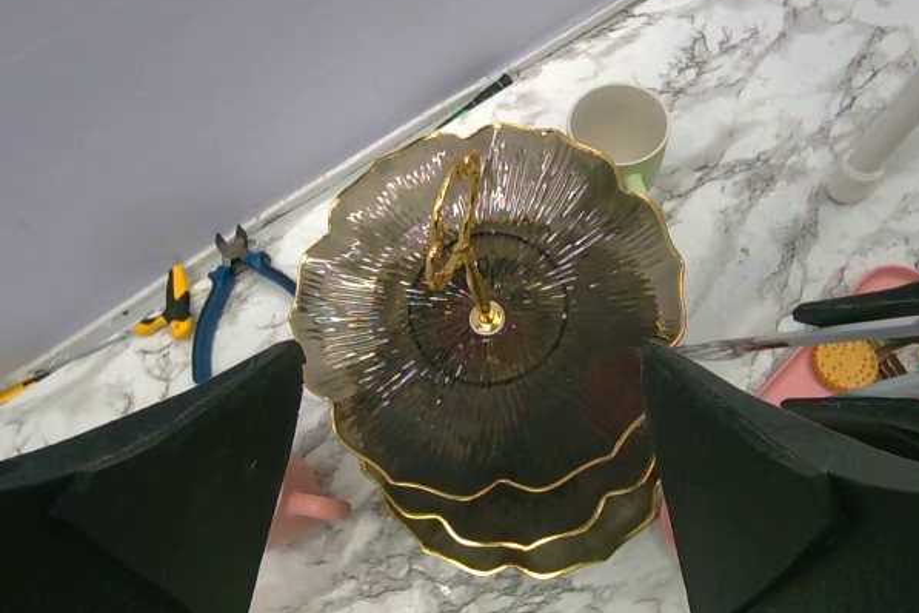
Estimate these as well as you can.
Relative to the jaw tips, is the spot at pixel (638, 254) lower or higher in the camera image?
In the camera image, the spot at pixel (638, 254) appears higher than the jaw tips.
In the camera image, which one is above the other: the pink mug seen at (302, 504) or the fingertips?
In the camera image, the fingertips are above the pink mug seen at (302, 504).
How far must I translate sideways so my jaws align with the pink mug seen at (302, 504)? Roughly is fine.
5 inches to the left, roughly.
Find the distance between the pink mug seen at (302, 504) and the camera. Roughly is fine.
Maybe 16 inches.
